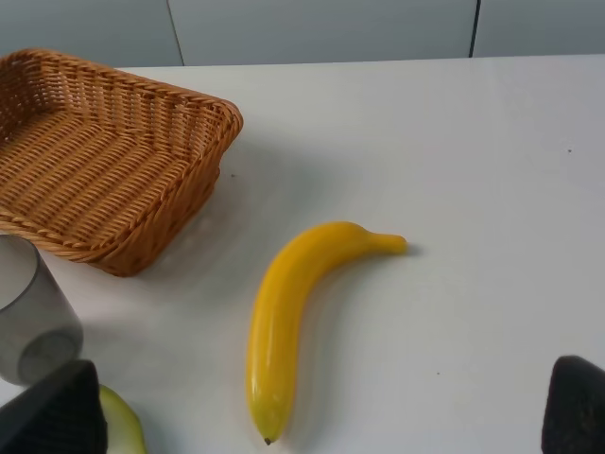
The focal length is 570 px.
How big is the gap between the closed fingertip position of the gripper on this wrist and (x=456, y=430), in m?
0.29

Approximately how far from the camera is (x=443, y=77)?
2.110 feet

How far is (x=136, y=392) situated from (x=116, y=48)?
547 millimetres

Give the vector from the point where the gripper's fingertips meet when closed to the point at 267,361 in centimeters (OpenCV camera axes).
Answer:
(-2.6, 5.6, 25.1)

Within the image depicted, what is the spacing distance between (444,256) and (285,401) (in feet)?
0.62

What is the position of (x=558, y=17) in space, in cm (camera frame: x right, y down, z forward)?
(30.2, -25.1, 69.3)

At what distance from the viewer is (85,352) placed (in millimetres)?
424

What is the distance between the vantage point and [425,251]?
47.7cm

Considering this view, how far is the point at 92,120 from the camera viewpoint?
60.5cm

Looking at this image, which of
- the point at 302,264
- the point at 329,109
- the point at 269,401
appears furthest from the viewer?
the point at 329,109

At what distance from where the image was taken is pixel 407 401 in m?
0.39

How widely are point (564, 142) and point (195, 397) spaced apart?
0.42 m

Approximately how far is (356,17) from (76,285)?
0.47 meters

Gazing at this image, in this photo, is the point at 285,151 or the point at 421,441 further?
the point at 285,151

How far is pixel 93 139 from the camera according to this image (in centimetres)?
58.8

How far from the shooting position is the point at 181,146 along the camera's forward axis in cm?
56.4

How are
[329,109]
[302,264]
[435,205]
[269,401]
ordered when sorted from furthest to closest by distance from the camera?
1. [329,109]
2. [435,205]
3. [302,264]
4. [269,401]

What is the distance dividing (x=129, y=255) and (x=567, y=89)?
482 millimetres

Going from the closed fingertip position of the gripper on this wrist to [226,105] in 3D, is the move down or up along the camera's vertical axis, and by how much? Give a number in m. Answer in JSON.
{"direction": "up", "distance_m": 0.140}

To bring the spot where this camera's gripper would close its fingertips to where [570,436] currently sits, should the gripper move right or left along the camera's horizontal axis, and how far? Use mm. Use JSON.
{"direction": "right", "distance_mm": 50}

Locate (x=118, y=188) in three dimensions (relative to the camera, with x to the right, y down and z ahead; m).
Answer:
(-0.172, -0.037, 0.537)

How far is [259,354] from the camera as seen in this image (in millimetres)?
375

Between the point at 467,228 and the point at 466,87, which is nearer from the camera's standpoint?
the point at 467,228

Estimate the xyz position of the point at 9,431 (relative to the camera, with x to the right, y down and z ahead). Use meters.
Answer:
(-0.048, 0.033, 0.094)

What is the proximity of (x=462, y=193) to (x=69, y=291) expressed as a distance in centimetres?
34.4

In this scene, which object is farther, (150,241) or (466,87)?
(466,87)

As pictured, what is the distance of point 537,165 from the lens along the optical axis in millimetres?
542
